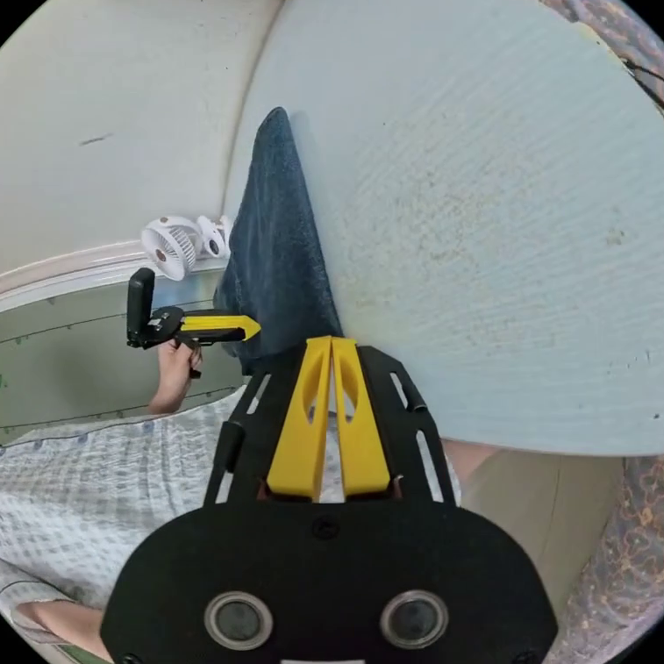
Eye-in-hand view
Farther one, the point at (139,181) or the point at (203,206)?
=> the point at (203,206)
I'm trying to tell which is farther from the camera, the point at (110,365) or the point at (181,142).
=> the point at (110,365)
From the point at (181,142), how far is the point at (203,206)?
=> 12.8 inches
Is the point at (208,296) nearer the camera than the point at (145,160), or is it the reverse?
=> the point at (145,160)
Camera distance of the point at (140,372)?
=> 35.9 inches
Measure the point at (110,365) to the point at (145,160), straight line.
=> 35.0 inches
